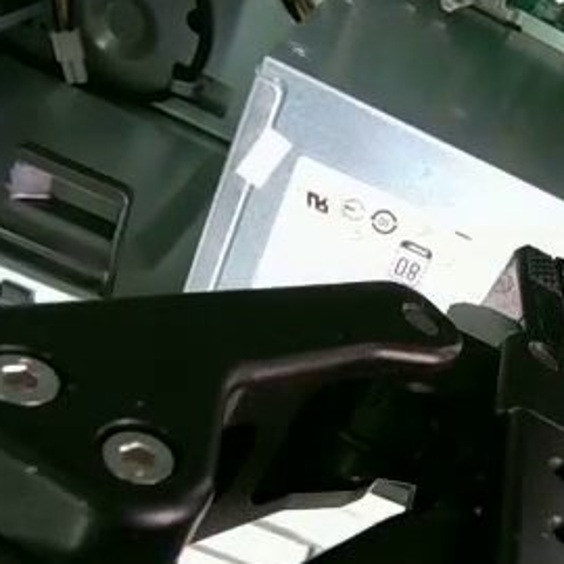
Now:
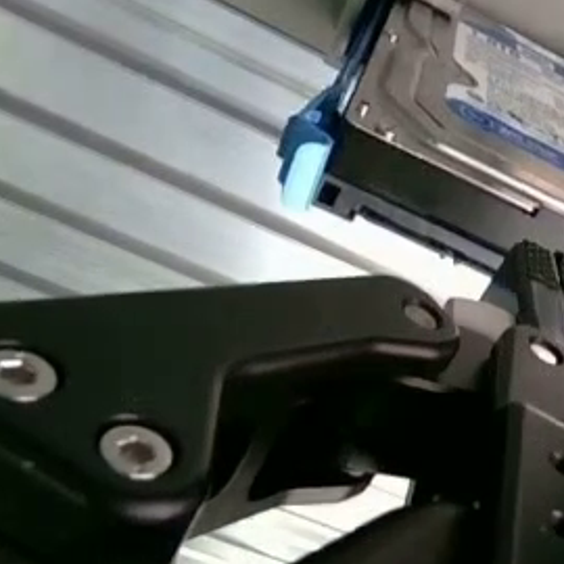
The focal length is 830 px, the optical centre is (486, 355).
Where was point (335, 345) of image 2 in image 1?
on the gripper
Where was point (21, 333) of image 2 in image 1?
on the gripper
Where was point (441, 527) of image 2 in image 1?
on the gripper
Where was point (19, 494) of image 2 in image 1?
on the gripper
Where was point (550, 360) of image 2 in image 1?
moved
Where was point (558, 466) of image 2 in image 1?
on the gripper
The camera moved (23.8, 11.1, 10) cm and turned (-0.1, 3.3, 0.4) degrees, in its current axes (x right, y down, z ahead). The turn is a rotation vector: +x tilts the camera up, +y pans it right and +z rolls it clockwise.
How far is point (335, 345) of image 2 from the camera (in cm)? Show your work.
Same point in image 1: it moves with the camera, so can't triangulate
Estimated depth ≈ 9.9 cm
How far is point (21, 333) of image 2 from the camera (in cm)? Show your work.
Same point in image 1: it moves with the camera, so can't triangulate
Estimated depth ≈ 7.6 cm
